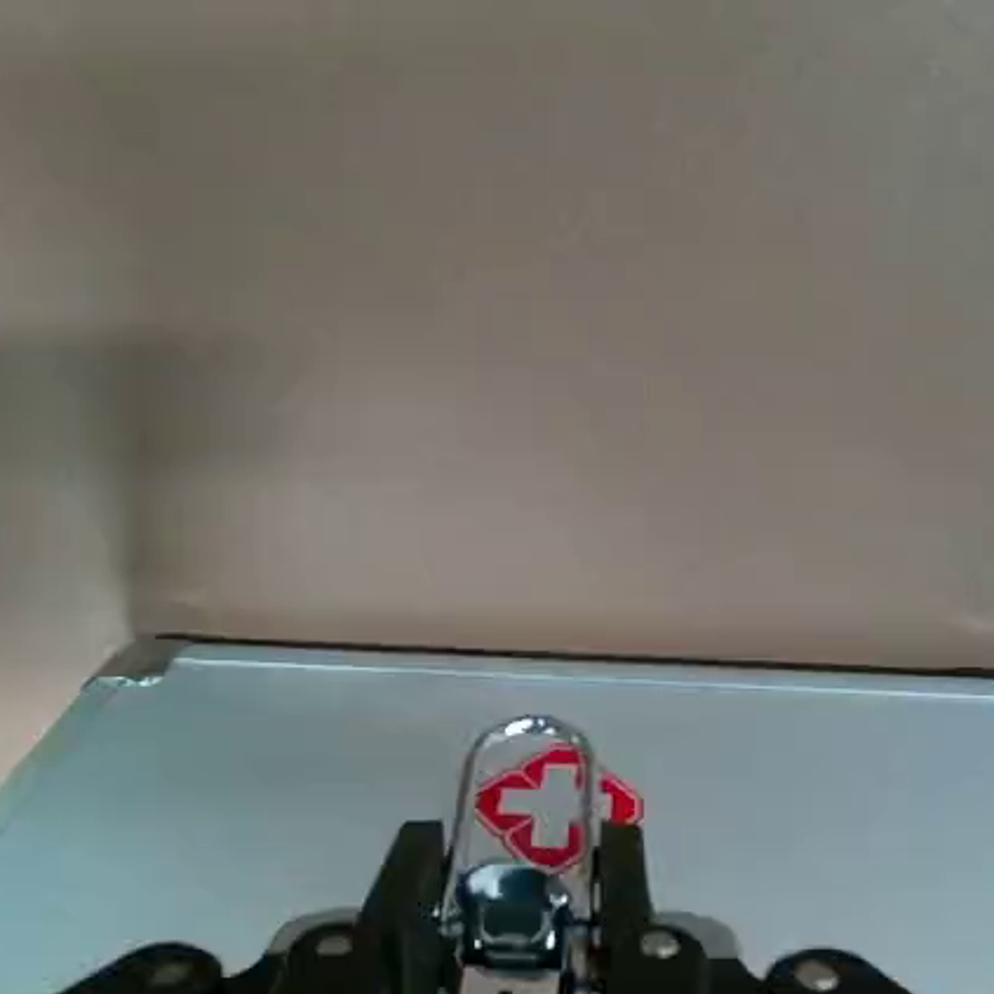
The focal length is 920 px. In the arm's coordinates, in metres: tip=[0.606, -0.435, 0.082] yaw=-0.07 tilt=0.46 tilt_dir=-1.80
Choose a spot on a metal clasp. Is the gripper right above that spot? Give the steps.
Metal clasp: pixel (508, 964)
Spot straight below the gripper: (524, 872)
Offset right in the image ~ -0.001 m
Offset up in the image ~ -0.001 m
Image right, in the arm's axes = (cos(yaw), sin(yaw)) = (cos(-0.07), sin(-0.07)) = (0.998, -0.070)
Image up, in the arm's axes = (-sin(yaw), cos(yaw)) = (0.070, 0.998)
Move = offset right * image right + offset up * image up = -0.001 * (0.998, -0.070) + (-0.001) * (0.070, 0.998) = (-0.001, -0.001) m
New position = tip + move = (0.606, -0.435) + (-0.001, -0.001) = (0.605, -0.436) m
Length of the move = sqrt((-0.001)**2 + (-0.001)**2) = 0.001 m
Lined up (within 0.02 m)? 0.001 < 0.02, so yes
